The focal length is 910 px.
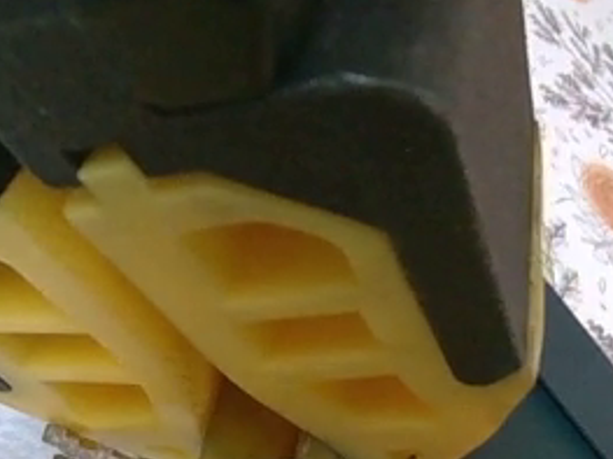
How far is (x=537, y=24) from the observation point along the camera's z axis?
0.50 m

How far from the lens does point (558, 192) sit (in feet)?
1.40

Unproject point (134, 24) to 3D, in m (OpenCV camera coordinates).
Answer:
(-0.008, -0.010, 0.043)

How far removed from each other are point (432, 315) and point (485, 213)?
11mm

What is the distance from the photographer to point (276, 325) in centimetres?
7.2

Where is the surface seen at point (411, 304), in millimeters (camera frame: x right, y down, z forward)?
(7, 5, 63)

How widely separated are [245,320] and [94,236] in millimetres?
14

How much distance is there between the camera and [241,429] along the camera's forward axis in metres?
0.09

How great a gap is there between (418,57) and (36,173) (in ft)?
0.08

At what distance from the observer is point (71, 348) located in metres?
0.08

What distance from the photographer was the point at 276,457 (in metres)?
0.09

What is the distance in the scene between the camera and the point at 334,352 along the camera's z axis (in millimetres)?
72

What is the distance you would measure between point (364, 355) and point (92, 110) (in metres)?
0.03

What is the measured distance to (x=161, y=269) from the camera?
0.06 metres

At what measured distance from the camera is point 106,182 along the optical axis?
0.05 m

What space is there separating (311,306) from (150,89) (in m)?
0.02

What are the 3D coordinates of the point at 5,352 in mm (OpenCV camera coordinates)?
(-27, 11, 79)
